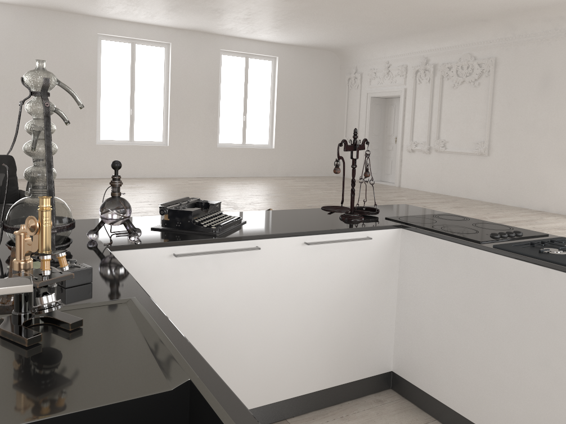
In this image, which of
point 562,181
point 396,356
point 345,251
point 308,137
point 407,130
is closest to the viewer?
point 345,251

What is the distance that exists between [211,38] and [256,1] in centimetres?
382

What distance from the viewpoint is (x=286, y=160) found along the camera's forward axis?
14.6m

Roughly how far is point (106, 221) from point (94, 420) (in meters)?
1.15

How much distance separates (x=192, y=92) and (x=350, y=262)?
1130 cm

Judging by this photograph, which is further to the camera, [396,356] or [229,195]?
[229,195]

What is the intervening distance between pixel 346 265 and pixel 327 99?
13133mm

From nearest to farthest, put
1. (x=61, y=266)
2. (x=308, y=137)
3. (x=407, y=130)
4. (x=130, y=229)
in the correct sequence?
(x=61, y=266) < (x=130, y=229) < (x=407, y=130) < (x=308, y=137)

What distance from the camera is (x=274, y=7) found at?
9723mm

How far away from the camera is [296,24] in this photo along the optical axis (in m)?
11.2

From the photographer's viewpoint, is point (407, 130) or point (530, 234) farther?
point (407, 130)

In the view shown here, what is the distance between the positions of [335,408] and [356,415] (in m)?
0.11

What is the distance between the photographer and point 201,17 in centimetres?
1092

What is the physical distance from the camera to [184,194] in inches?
386

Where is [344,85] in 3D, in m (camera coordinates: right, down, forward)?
(1.88, -3.88, 14.95)

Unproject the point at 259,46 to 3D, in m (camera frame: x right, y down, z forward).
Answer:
(-0.65, -4.61, 13.59)

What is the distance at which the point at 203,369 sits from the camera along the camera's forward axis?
96 cm

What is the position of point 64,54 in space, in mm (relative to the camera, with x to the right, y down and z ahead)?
(-5023, -3631, 11222)

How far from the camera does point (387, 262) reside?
256cm

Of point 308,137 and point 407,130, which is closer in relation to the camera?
point 407,130

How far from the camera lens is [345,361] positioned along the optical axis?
2.52 m

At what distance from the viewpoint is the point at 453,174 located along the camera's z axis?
37.9 ft

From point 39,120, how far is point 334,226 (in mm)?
1371
